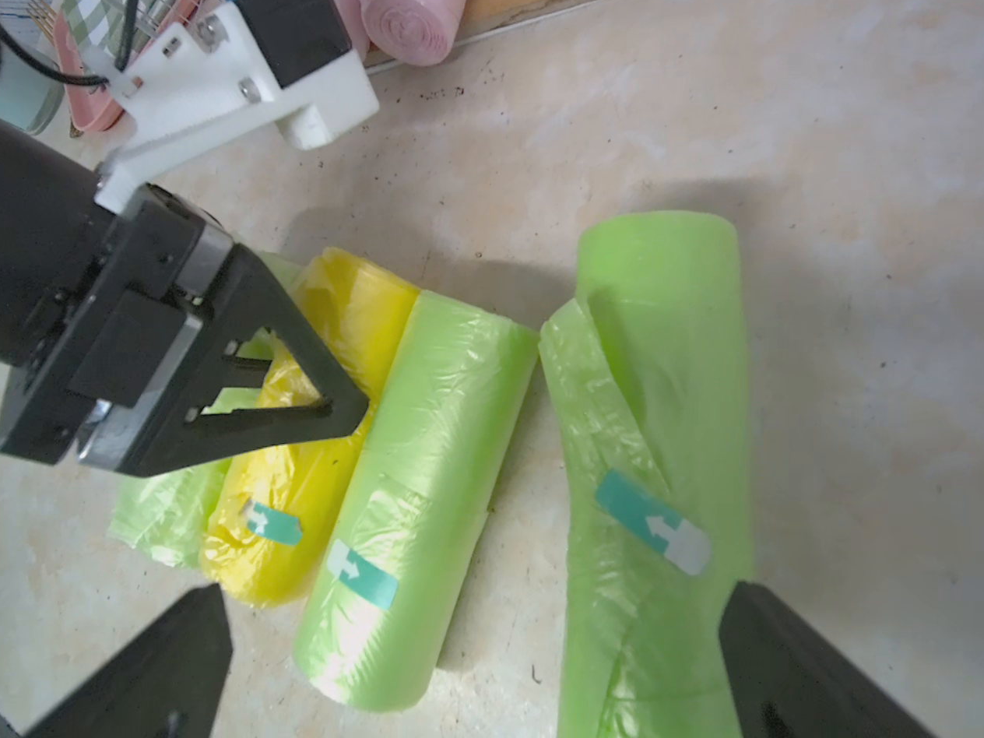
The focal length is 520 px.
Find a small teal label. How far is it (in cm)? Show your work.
Pixel: (367, 580)
Opposite edges: (328, 553), (394, 598)
Size in pixels = √((394 − 328)² + (598 − 553)²) = 80 px
Actual size ≈ 2.6 cm
Depth = focal length × actual size ÷ size in pixels = 520 × 2.6 ÷ 80 = 16.9 cm
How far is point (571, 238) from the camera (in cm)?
21.0
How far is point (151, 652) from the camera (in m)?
0.07
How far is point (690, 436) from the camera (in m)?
0.13
